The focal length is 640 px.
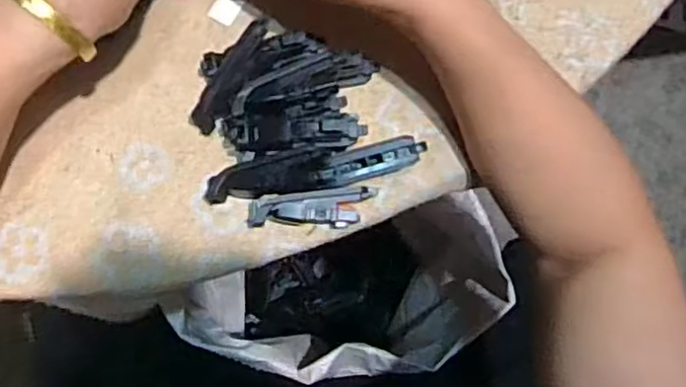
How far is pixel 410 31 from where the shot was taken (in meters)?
0.345

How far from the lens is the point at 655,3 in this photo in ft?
1.434

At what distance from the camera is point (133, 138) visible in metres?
0.382

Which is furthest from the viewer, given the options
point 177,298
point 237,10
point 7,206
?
point 177,298

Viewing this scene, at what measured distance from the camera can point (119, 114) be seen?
0.385 meters

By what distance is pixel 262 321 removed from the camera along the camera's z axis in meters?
0.879

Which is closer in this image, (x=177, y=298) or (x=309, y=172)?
(x=309, y=172)

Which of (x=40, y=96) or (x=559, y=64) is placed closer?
(x=40, y=96)

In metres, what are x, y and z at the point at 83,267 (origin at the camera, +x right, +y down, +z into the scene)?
(-0.154, 0.044, 0.368)

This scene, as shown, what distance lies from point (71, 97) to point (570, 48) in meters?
0.317

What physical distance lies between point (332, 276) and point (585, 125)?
578 millimetres

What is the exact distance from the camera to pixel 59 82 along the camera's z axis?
14.91 inches

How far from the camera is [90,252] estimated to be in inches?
14.48

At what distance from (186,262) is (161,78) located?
4.52 inches

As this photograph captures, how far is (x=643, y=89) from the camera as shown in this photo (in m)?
1.304

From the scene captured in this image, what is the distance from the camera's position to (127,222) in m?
0.373

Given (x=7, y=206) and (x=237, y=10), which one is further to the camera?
(x=237, y=10)

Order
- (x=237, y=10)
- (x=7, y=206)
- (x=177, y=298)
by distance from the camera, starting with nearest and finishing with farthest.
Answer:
(x=7, y=206) < (x=237, y=10) < (x=177, y=298)

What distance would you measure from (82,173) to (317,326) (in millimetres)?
571

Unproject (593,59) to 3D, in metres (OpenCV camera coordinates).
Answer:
(0.162, -0.087, 0.423)

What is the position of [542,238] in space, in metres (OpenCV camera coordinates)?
(0.120, 0.027, 0.389)

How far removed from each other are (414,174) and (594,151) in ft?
0.345

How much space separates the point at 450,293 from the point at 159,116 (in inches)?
17.73
